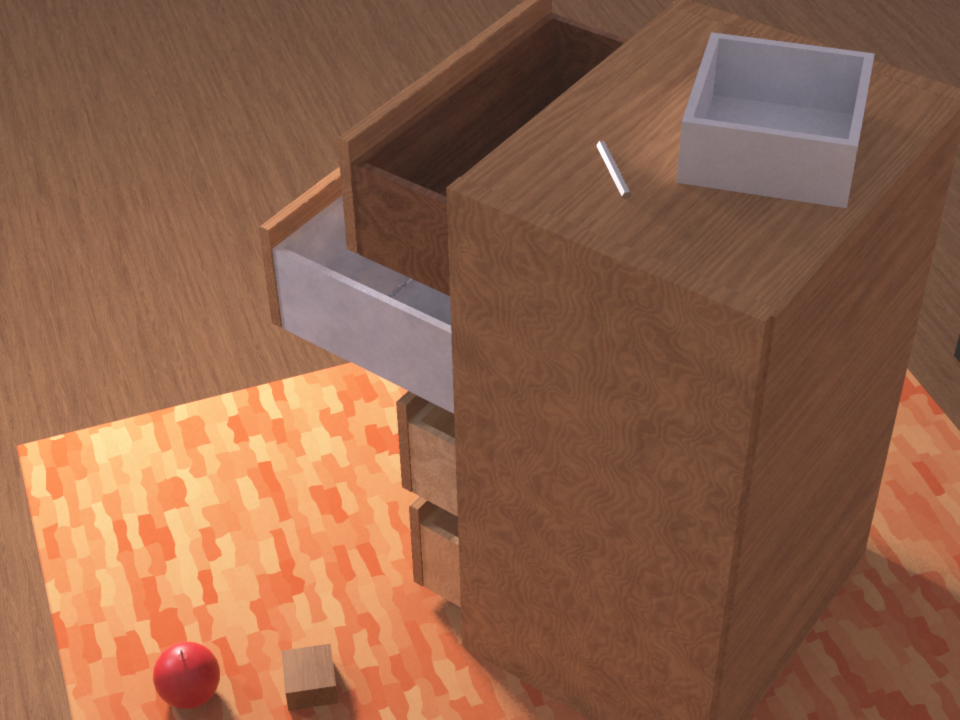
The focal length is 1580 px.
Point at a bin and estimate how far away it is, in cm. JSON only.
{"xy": [780, 102], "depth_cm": 133.2}
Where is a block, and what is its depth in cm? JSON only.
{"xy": [309, 677], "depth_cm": 159.1}
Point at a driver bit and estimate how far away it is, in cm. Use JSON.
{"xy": [614, 170], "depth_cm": 125.9}
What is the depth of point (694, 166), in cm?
124.3
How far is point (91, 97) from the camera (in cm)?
396.7
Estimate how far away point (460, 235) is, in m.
1.28
